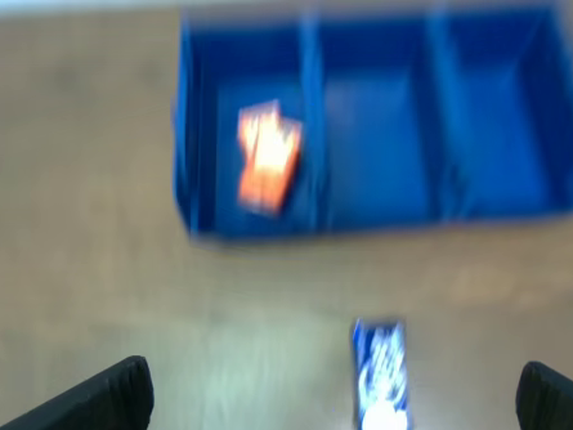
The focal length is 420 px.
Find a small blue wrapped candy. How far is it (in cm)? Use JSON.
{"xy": [381, 384], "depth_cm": 28.5}
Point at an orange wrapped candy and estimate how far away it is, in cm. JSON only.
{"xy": [267, 157], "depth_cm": 31.9}
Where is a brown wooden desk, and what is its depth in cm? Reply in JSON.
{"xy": [52, 283], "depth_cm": 33.4}
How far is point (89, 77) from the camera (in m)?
0.396
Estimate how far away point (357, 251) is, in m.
0.339
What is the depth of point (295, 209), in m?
0.339
